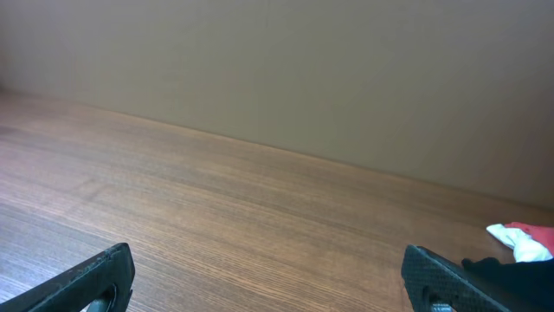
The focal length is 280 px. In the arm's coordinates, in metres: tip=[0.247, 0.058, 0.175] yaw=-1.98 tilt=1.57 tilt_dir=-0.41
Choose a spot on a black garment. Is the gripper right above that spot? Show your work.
Black garment: at (524, 277)
Spot straight below the gripper: below the picture
Gap right in the picture ≈ 0.330 m
Gap up in the picture ≈ 0.178 m
Picture right, in the arm's axes = (cos(yaw), sin(yaw)) = (cos(-1.98), sin(-1.98)) = (-0.398, -0.917)
Picture up, in the arm's axes = (-sin(yaw), cos(yaw)) = (0.917, -0.398)
Move = gap right × picture right + gap up × picture up = 0.330 × (-0.398, -0.917) + 0.178 × (0.917, -0.398) = (0.032, -0.373) m
Target = tip + move = (0.247, 0.058) + (0.032, -0.373) = (0.279, -0.315) m
Distance to move = √(0.032² + (-0.373)²) = 0.374 m
Lined up (within 0.02 m)? 0.374 ≥ 0.02, so no
